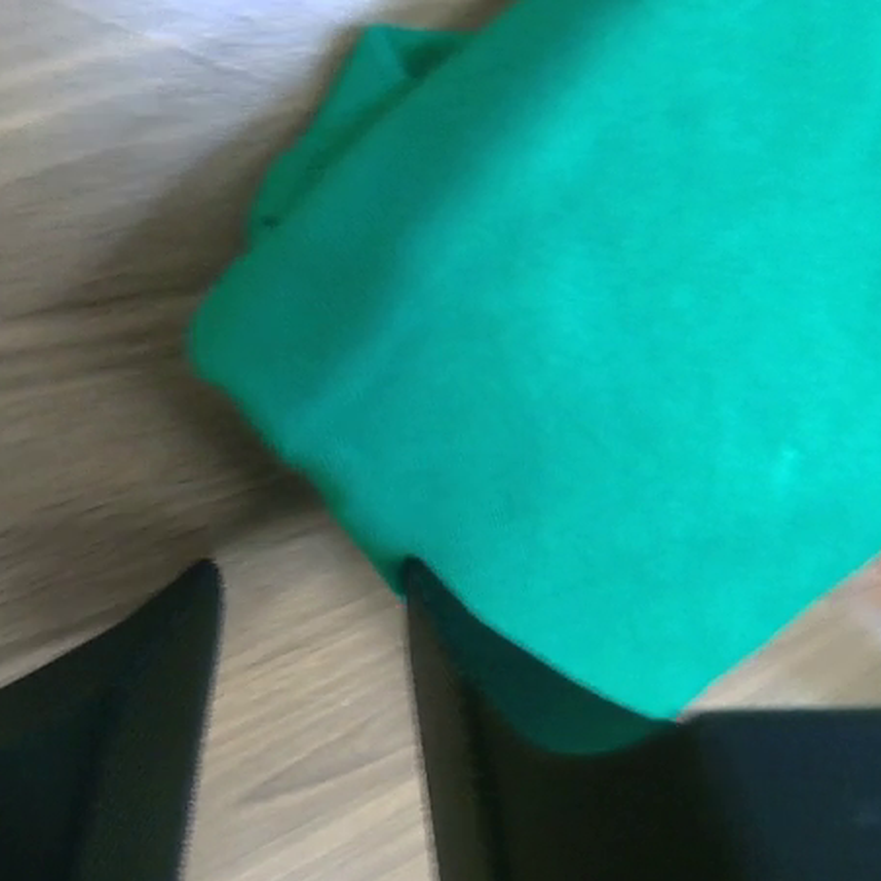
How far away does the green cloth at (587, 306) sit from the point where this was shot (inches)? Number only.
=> 4.9
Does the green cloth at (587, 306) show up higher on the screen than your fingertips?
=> yes
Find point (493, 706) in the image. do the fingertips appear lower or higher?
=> higher
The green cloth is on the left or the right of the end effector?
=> right
